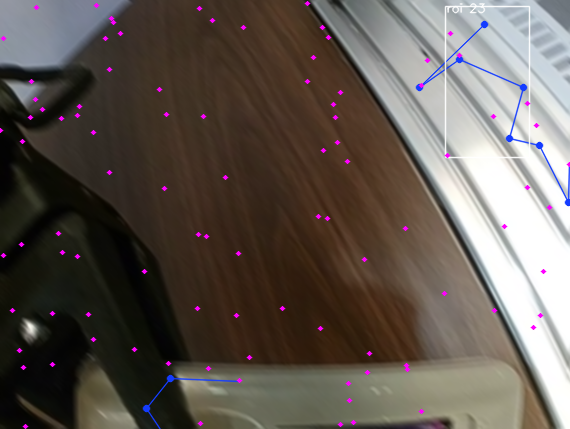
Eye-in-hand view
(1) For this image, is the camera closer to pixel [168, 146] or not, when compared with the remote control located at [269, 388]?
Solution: No.
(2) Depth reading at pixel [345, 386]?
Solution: 3.9 inches.
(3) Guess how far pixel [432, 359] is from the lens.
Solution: 7.5 inches.
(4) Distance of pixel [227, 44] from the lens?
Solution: 13.6 inches.
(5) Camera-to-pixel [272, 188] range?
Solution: 10.6 inches.
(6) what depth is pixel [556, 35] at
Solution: 8.2 inches.
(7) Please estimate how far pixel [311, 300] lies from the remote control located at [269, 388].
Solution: 5.3 inches.
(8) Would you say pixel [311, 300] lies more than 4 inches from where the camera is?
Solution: Yes.
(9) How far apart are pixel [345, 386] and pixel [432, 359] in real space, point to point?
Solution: 4.4 inches.
